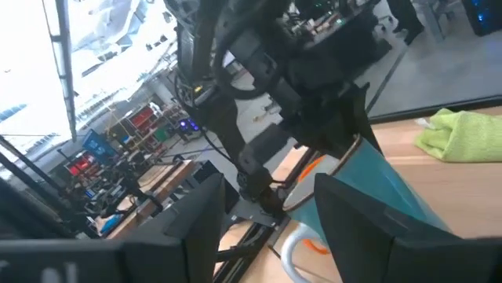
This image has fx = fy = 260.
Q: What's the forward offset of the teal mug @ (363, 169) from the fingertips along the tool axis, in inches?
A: About 3.3 inches.
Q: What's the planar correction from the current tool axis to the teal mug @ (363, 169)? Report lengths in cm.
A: It's 7.6 centimetres to the right and 3.5 centimetres down in the gripper's frame.
